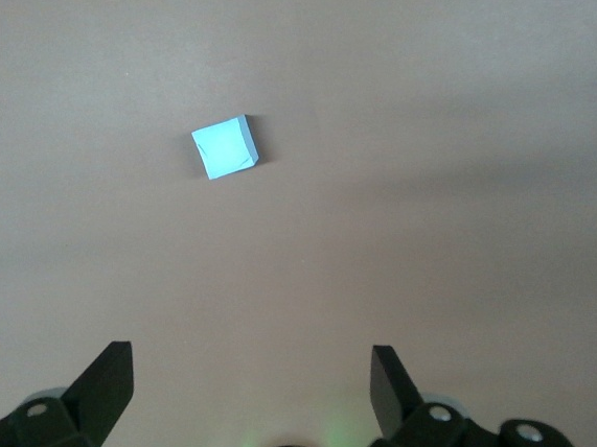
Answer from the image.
Where is the small light sky-blue matte cube located at (225,143) left-right relative to the gripper fingers, and how far in centimeters? -> left by 5.3
Please estimate how far the small light sky-blue matte cube located at (225,143) lies ahead of the gripper tips along its pointing axis. Measure in centimeters. Leave out the unit. -> 33.2
